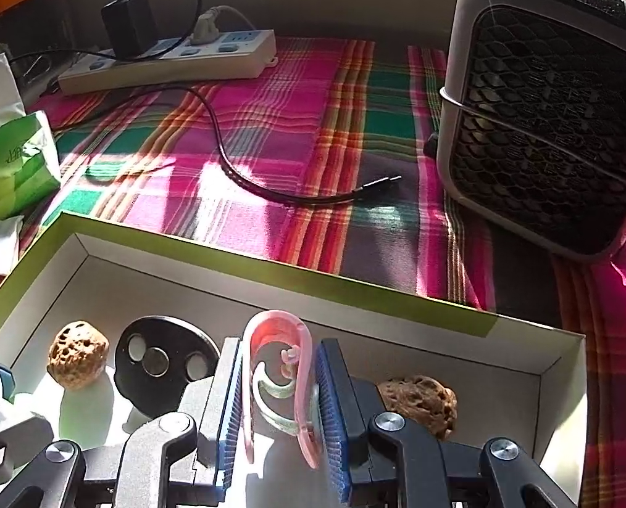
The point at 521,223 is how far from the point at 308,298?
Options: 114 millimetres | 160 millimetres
114 millimetres
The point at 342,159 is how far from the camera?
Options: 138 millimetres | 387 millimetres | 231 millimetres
231 millimetres
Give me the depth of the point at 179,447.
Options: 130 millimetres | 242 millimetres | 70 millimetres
70 millimetres
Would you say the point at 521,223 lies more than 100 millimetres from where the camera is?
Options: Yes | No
Yes
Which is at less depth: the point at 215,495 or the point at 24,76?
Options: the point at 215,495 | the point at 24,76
the point at 215,495
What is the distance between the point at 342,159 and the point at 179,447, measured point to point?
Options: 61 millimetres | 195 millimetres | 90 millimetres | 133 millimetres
195 millimetres
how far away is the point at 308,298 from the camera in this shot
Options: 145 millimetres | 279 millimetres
145 millimetres
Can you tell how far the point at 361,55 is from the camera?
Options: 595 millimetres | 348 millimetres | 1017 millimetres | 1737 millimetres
348 millimetres
